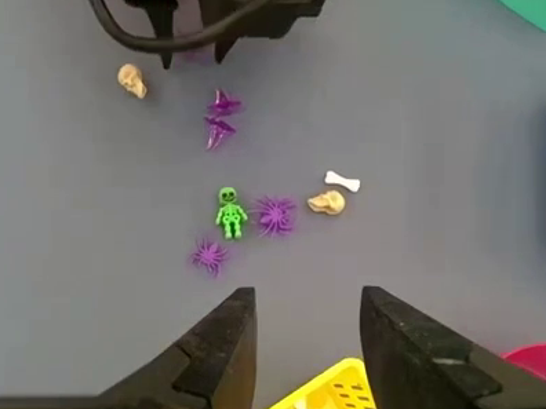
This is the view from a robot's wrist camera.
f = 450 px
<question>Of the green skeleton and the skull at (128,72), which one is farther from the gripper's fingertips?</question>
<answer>The skull.</answer>
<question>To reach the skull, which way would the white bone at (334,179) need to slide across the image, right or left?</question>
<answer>Left.</answer>
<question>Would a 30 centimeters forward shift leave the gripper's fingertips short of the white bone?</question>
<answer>No.</answer>
